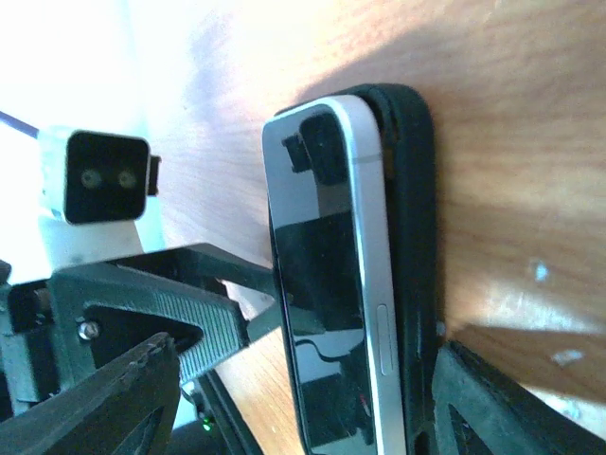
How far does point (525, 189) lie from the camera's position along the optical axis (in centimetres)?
7.1

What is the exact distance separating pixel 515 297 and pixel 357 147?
46 mm

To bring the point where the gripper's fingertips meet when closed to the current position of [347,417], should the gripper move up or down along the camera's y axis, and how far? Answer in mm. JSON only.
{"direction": "down", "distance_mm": 23}

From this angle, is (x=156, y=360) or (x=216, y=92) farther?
(x=216, y=92)

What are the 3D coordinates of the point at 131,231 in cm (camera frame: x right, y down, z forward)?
(-8.9, 0.3, 19.1)

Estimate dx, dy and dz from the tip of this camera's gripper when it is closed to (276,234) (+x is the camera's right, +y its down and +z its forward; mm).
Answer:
(-10, -30, 25)

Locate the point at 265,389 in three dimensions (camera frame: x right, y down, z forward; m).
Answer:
(-0.024, 0.104, 0.235)

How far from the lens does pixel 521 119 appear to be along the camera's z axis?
0.228 ft

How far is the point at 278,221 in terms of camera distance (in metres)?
0.117

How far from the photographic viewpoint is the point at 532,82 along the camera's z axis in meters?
0.067

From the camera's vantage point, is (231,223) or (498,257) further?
(231,223)

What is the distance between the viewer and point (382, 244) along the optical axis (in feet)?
0.285

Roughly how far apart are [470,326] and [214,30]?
0.641ft

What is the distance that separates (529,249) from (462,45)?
4.4 cm

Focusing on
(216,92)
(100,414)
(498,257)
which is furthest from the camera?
(216,92)

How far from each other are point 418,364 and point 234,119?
15.6 centimetres

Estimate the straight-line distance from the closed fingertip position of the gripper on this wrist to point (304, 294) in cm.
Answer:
2.1

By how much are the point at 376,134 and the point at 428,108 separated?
0.61 inches

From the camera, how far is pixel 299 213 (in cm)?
10.6

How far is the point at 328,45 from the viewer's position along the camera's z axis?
0.117m

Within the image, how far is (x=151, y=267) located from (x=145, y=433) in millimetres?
130

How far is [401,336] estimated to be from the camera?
9.1 centimetres

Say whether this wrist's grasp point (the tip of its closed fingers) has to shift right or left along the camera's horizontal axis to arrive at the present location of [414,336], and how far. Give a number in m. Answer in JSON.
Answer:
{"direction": "right", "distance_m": 0.026}

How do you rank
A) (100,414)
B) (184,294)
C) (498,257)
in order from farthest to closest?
(184,294)
(498,257)
(100,414)

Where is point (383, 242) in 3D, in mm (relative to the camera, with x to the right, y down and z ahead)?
(19, 4, 87)

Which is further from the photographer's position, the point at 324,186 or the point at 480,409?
the point at 324,186

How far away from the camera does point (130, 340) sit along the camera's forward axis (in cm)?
14.7
